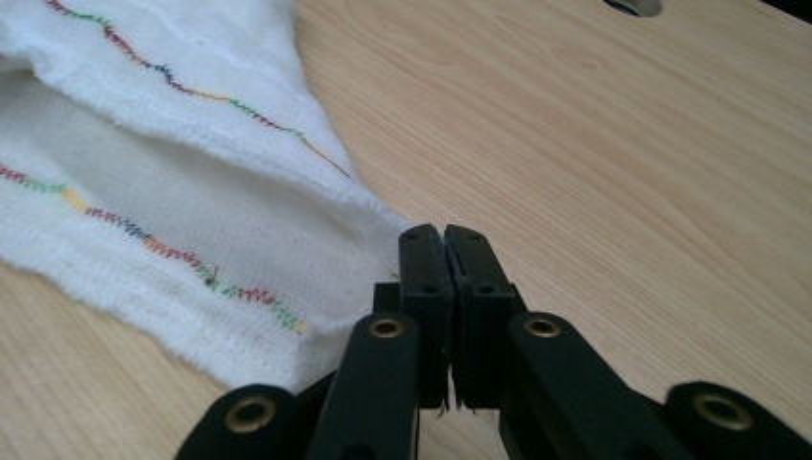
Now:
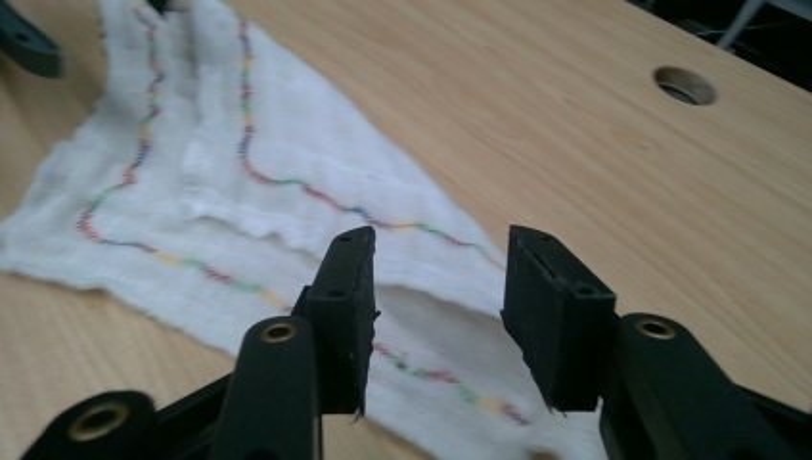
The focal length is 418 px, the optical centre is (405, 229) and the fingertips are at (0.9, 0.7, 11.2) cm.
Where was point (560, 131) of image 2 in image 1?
[495, 53]
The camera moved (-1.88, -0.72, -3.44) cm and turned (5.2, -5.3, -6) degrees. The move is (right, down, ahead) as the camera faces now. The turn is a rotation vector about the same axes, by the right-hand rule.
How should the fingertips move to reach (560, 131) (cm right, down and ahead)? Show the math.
Match in image 1: (495, 53)
Lens distortion: small
With the camera's turn undone = (495, 53) rotated by (-5.2, 5.3, 6) degrees = (549, 104)
Disparity in y = 104 - 131 = -27 px
Pixels from centre = 104 - 229 = -125 px
Depth = (focal length * move down - pixels from centre * move ahead) / disparity = (418 * (-0.72) - (-125) * (-3.44)) / (-27) = (-300.96 - 430) / (-27) = -730.96 / (-27) = 27.1 cm
Right of the camera = (x - centre x) * depth / focal length = (560 - 405) * 27.1 / 418 = 10.0 cm
Down from the camera = (y - centre y) * depth / focal length = (131 - 229) * 27.1 / 418 = -6.4 cm
From the fingertips = (right, down, depth) - fingertips = (10.0, -6.4, 27.1) - (0.9, 0.7, 11.2) = (9.1, -7.1, 15.9) cm
Would closing now pinch that exact spot? no
